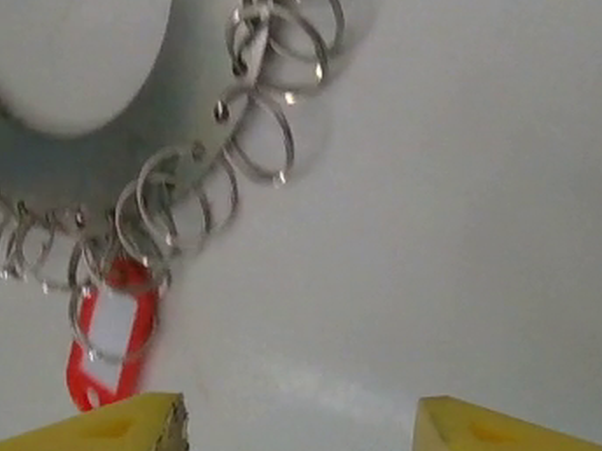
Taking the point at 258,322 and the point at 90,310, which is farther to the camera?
the point at 90,310

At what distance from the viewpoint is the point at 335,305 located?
6.15 inches

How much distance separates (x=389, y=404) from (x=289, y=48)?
8.1cm

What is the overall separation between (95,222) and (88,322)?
0.028m

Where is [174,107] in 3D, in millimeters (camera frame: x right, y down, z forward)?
(-31, -29, 165)

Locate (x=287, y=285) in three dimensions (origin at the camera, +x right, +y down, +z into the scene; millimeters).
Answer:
(-3, 14, 161)

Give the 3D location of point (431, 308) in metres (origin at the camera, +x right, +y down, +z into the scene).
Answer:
(0.027, 0.017, 0.145)

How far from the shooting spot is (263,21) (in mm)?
150

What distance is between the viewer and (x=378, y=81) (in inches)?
5.53

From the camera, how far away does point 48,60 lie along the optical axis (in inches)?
7.32

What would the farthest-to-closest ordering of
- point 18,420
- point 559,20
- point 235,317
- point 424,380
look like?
point 18,420, point 235,317, point 424,380, point 559,20

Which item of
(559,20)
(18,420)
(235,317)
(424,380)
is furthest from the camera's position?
(18,420)

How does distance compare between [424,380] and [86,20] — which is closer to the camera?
[424,380]

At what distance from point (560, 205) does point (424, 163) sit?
0.090 ft

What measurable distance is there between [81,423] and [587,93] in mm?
99

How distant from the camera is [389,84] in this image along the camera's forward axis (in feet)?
0.458

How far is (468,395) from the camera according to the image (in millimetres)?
145

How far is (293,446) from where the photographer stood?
0.169 metres

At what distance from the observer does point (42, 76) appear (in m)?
0.188

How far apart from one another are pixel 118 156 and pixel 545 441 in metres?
0.130

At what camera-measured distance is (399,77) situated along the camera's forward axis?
0.138 meters

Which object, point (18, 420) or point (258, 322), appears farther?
point (18, 420)

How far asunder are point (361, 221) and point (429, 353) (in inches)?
1.23
